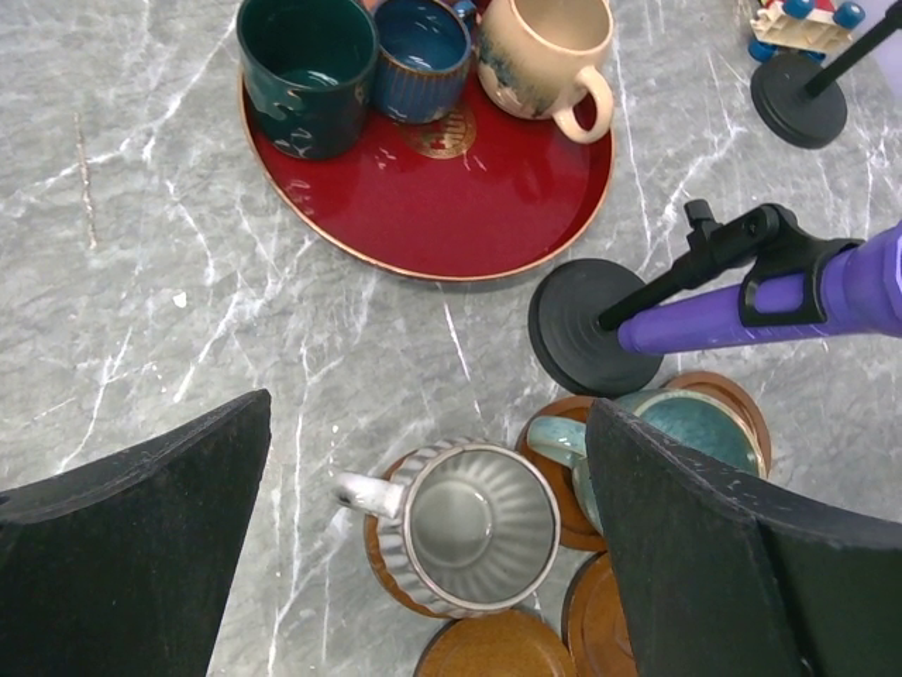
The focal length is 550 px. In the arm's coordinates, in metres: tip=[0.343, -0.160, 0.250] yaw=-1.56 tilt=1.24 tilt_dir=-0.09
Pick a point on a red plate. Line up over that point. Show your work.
Red plate: pixel (477, 193)
Going straight down, the gripper lands at: (361, 471)
Error right in the picture ≈ 0.085 m
Error up in the picture ≈ 0.229 m
Picture right, in the arm's axes = (cos(yaw), sin(yaw)) = (cos(-1.56), sin(-1.56)) = (0.011, -1.000)
Picture up, in the arm's axes = (-sin(yaw), cos(yaw)) = (1.000, 0.011)
Move = error right × picture right + error up × picture up = 0.085 × (0.011, -1.000) + 0.229 × (1.000, 0.011) = (0.230, -0.082) m
New position = tip + move = (0.343, -0.160) + (0.230, -0.082) = (0.573, -0.242) m
Length of the move = √(0.230² + (-0.082)²) = 0.244 m
Already lined up (within 0.02 m)? 0.244 ≥ 0.02, so no
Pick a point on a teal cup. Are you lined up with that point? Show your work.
Teal cup: pixel (307, 50)
Going straight down, the gripper lands at: (361, 471)
Error right in the picture ≈ -0.056 m
Error up in the picture ≈ 0.301 m
Picture right, in the arm's axes = (cos(yaw), sin(yaw)) = (cos(-1.56), sin(-1.56)) = (0.011, -1.000)
Picture up, in the arm's axes = (-sin(yaw), cos(yaw)) = (1.000, 0.011)
Move = error right × picture right + error up × picture up = -0.056 × (0.011, -1.000) + 0.301 × (1.000, 0.011) = (0.300, 0.059) m
New position = tip + move = (0.343, -0.160) + (0.300, 0.059) = (0.643, -0.101) m
Length of the move = √(0.300² + 0.059²) = 0.306 m
Lined up (within 0.02 m)? 0.306 ≥ 0.02, so no
